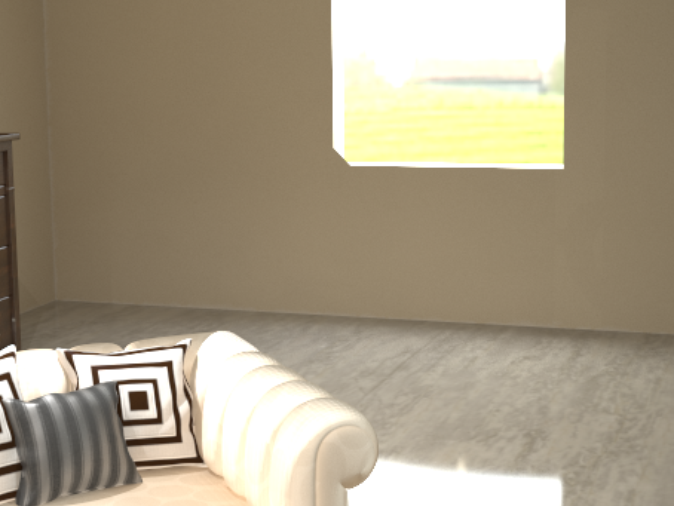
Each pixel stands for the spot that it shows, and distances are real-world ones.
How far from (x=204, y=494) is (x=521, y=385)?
2.21 metres

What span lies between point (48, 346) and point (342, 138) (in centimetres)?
145

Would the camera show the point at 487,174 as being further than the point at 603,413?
Yes

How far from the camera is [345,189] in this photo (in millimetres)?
5232

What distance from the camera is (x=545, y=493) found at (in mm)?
3250

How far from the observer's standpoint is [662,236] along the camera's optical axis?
16.1ft

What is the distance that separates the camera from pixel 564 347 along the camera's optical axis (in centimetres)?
476

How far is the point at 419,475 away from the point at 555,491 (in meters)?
0.34

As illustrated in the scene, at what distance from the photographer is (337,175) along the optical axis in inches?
206

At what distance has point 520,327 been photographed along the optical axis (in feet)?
16.7

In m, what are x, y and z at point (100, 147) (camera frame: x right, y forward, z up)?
(-1.00, 5.51, 0.45)

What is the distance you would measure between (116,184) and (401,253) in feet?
4.13

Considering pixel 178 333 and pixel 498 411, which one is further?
pixel 178 333

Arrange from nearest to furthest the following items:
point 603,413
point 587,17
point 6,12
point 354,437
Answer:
point 354,437 < point 603,413 < point 587,17 < point 6,12

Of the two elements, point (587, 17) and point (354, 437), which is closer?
point (354, 437)

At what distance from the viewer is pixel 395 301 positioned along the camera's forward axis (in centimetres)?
525

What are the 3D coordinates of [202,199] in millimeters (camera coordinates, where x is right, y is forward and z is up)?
(-557, 5412, 221)

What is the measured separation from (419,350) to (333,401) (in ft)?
8.91

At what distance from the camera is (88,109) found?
550 centimetres

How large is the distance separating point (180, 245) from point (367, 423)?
3.56m

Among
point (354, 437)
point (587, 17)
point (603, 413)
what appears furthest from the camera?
point (587, 17)

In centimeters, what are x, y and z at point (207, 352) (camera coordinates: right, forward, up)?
(-24, 241, -18)

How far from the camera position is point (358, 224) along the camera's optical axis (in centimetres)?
524
